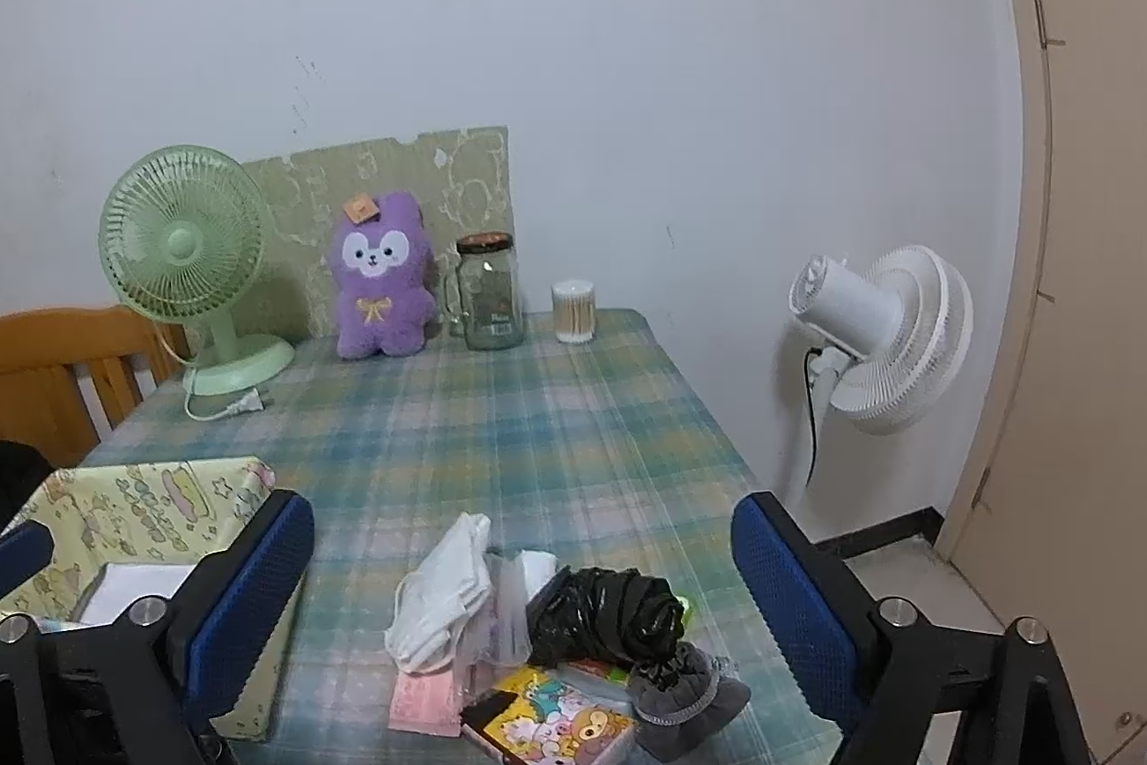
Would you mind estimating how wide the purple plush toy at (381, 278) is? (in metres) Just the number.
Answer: 0.127
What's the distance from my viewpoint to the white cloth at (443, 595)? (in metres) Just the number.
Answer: 0.247
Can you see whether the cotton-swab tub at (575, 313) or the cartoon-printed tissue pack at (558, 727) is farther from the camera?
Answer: cotton-swab tub
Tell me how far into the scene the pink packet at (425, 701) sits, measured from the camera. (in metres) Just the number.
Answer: 0.241
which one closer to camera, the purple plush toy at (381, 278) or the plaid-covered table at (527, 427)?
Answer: plaid-covered table
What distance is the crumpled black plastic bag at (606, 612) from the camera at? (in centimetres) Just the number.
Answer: 21.9
